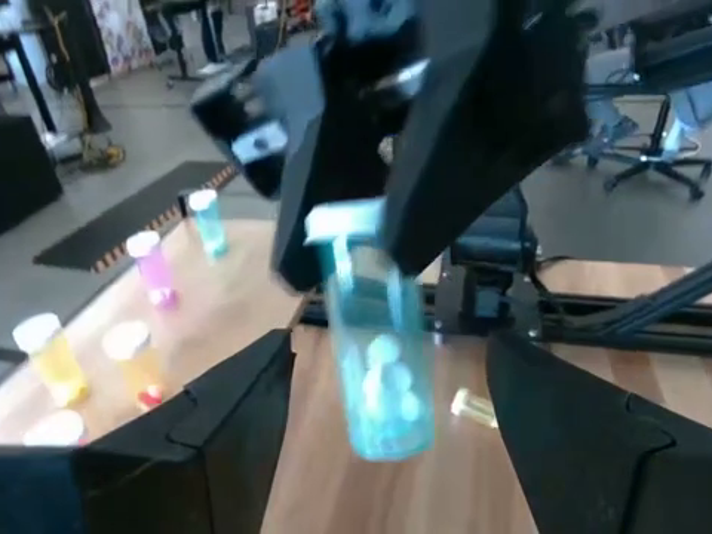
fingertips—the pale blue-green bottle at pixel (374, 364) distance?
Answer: 0.6 centimeters.
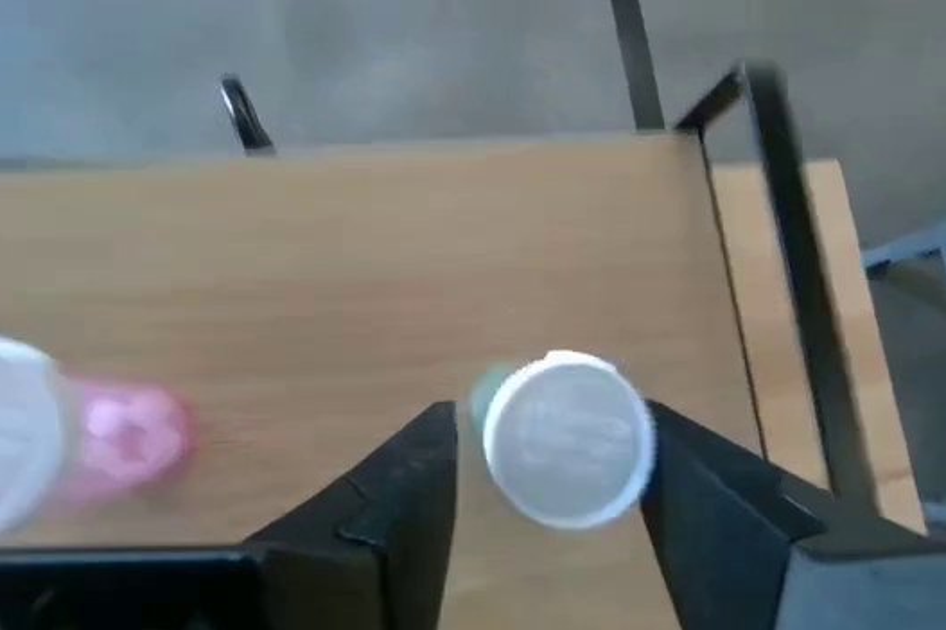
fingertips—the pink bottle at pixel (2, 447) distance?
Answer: 8.3 centimeters.
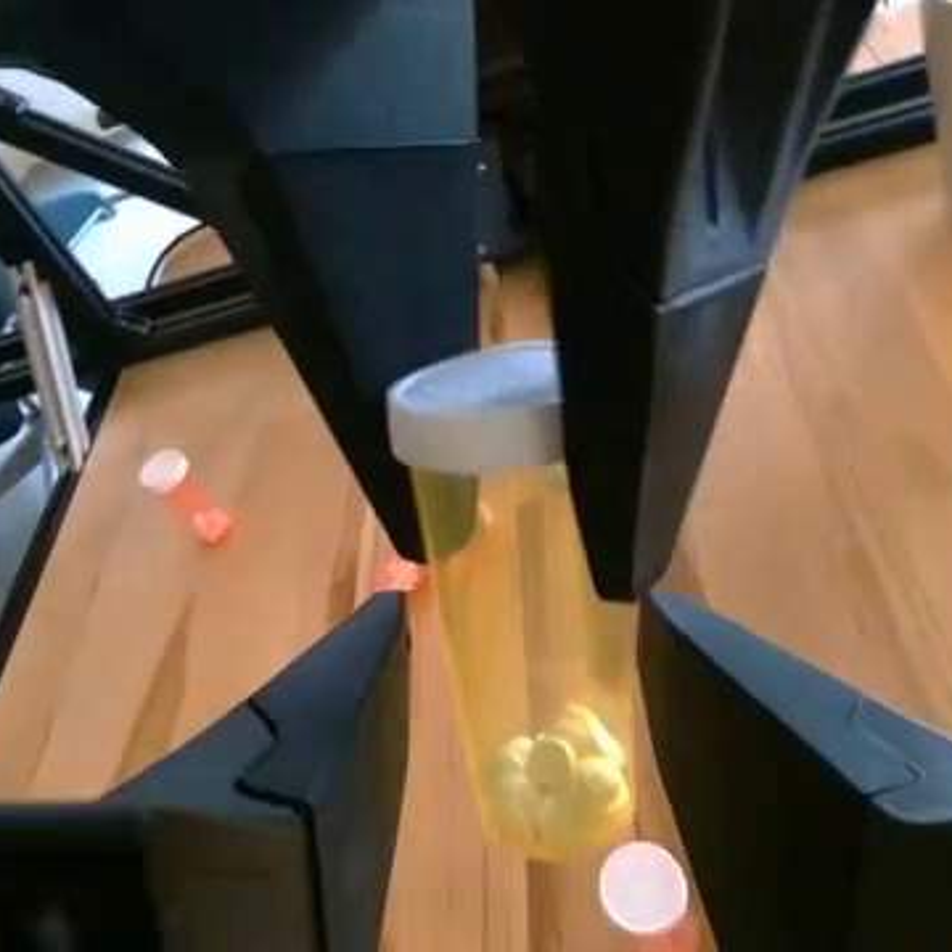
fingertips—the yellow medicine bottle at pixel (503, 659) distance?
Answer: 0.9 centimeters.
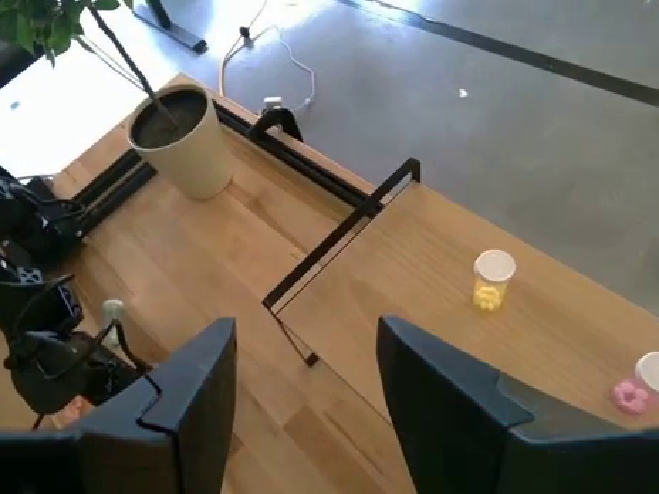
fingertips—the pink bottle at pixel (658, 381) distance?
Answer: 28.2 centimeters.
